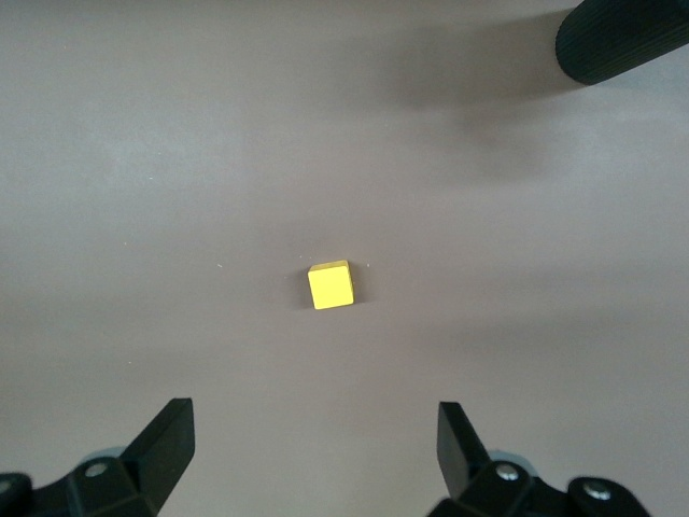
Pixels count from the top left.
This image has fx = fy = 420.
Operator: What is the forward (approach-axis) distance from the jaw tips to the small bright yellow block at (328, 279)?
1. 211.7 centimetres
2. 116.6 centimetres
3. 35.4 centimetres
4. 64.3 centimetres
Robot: 3
